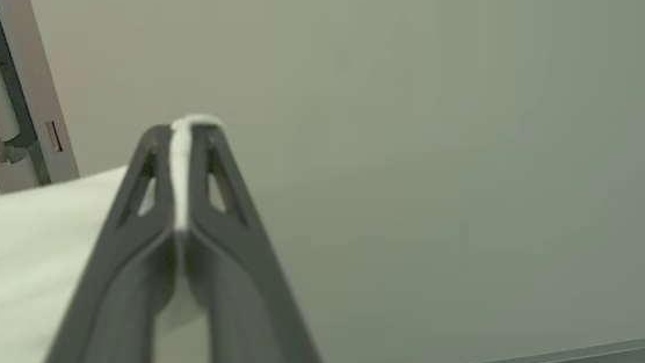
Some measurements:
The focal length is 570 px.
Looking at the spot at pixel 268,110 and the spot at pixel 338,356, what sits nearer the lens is the spot at pixel 268,110.
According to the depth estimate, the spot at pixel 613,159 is seven hundred nineteen millimetres from the camera.
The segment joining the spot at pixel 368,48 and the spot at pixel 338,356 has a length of four hundred two millimetres.
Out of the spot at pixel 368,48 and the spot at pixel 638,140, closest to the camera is the spot at pixel 368,48.
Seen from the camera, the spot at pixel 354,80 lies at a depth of five hundred eighty millimetres.
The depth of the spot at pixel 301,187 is six hundred twenty-nine millimetres.
